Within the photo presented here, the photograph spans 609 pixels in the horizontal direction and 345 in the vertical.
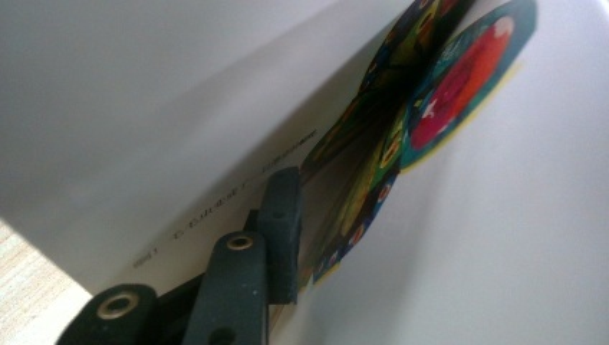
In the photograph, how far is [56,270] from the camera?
0.114 meters

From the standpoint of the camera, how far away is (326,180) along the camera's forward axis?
0.142 m

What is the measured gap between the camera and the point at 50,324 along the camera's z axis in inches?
4.14

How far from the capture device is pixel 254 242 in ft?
0.242

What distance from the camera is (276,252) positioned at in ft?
0.265

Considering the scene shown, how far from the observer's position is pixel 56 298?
109 mm

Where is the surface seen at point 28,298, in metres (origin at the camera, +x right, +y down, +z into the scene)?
(-0.096, 0.043, 0.107)

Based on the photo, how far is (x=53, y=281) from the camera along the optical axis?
0.368ft

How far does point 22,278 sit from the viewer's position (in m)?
0.110

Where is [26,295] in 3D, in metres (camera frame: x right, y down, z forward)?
(-0.097, 0.043, 0.108)

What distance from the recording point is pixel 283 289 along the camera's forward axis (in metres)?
0.083

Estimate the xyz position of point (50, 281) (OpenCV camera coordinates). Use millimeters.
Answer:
(-92, 39, 112)
